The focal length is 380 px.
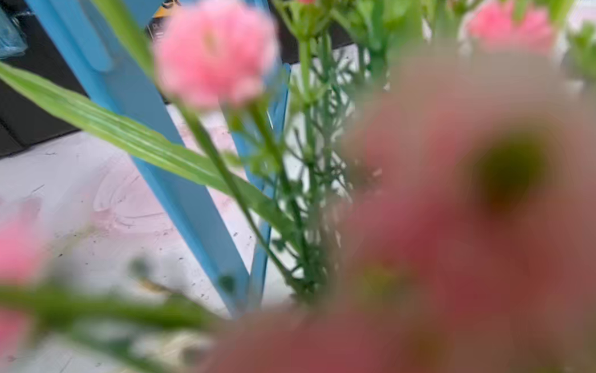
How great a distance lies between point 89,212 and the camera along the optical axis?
27.8cm

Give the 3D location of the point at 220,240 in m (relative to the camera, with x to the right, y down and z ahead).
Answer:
(-0.028, 0.020, 0.157)

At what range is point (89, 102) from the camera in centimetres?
10.7

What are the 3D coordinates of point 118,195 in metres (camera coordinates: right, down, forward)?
(-0.113, 0.008, 0.284)

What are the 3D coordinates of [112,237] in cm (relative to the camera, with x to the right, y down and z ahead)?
(-10.6, 3.0, 25.5)

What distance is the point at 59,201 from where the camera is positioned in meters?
0.292

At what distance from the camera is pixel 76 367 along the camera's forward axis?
196mm

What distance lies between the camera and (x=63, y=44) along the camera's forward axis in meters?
0.099

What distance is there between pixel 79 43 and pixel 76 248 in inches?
7.44

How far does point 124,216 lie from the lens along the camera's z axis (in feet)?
0.878

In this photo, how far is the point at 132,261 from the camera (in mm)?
237

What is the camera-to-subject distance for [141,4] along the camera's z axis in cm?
11.5

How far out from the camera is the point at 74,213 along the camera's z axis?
27.9 cm
